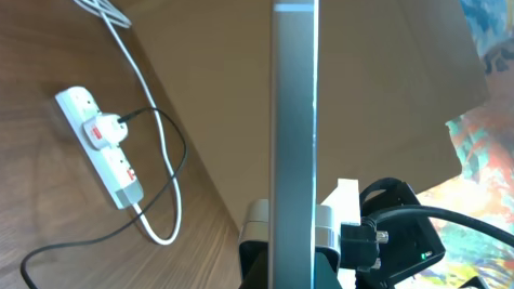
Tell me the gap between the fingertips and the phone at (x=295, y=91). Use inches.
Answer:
about 2.1 inches
